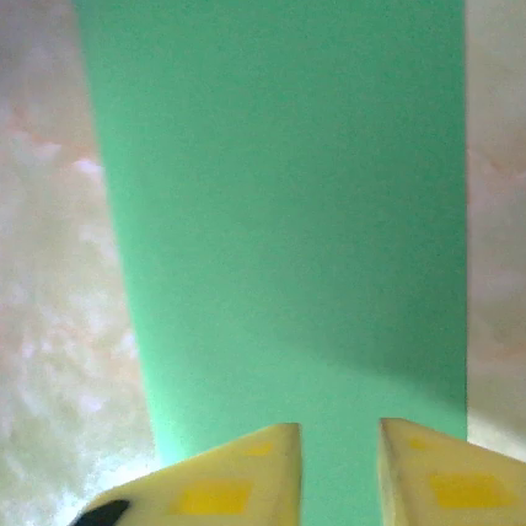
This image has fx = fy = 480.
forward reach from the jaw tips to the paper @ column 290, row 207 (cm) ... 3.6
